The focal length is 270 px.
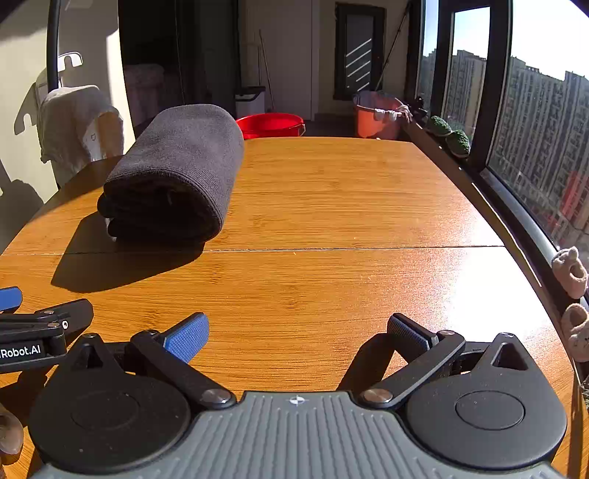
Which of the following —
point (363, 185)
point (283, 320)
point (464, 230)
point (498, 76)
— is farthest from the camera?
point (498, 76)

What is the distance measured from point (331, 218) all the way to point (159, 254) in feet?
0.500

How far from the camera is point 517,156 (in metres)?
0.830

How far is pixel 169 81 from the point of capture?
177.9 centimetres

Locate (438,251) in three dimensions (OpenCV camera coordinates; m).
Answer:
(0.119, 0.000, 0.211)

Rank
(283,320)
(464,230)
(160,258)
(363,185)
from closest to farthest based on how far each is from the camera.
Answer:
(283,320), (160,258), (464,230), (363,185)

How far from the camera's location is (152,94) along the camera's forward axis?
163.8cm

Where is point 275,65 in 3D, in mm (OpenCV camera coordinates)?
(-190, -1608, 1986)

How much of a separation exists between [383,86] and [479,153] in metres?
1.458

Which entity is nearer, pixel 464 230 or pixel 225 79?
pixel 464 230

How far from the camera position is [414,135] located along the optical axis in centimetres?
170.4

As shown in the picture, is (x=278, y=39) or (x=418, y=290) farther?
(x=278, y=39)

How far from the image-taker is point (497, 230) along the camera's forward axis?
85.4 cm

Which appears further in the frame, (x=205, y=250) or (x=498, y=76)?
(x=498, y=76)

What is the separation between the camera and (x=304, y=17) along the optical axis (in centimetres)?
169.9

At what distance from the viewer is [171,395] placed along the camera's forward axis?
5.3cm

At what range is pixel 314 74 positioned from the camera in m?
2.057

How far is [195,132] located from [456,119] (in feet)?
5.811

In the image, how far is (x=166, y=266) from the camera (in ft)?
0.639

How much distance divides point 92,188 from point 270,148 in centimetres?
27.0

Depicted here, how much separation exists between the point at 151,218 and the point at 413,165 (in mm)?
326

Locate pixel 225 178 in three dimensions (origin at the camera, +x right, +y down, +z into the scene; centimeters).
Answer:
(-5.3, -5.2, 19.0)

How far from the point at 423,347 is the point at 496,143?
1.350m
